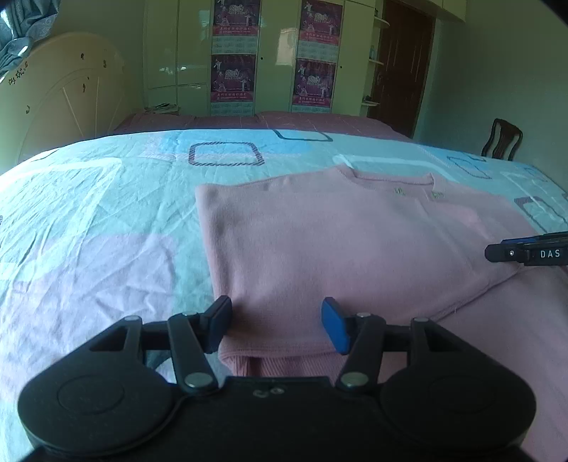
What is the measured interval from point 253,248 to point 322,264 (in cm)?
5.5

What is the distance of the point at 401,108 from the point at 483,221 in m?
3.449

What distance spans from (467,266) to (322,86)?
2521 millimetres

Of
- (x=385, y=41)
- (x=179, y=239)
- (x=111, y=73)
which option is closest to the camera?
(x=179, y=239)

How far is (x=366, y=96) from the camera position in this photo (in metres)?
2.688

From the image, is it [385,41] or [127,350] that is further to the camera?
[385,41]

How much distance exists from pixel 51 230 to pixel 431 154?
710mm

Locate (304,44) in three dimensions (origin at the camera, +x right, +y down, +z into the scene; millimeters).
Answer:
(241, -1791, 1923)

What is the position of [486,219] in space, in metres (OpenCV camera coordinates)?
(0.309, -0.032, 0.301)

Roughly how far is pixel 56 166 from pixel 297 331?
1.452 feet

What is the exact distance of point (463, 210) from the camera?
307mm

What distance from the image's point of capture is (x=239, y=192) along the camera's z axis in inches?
10.86

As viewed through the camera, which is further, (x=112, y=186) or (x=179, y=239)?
(x=112, y=186)

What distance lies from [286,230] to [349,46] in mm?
2649

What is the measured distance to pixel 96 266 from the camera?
6.82 inches

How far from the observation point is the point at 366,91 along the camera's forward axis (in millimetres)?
2649

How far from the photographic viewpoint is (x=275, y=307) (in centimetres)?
16.2

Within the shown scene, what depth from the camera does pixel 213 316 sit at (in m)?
0.113

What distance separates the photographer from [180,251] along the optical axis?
7.93 inches

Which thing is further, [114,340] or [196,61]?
[196,61]

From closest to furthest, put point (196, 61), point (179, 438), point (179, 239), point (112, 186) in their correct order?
1. point (179, 438)
2. point (179, 239)
3. point (112, 186)
4. point (196, 61)

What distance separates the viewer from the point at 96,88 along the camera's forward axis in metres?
0.956

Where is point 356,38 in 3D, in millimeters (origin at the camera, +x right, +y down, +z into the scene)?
(764, -1967, 1927)
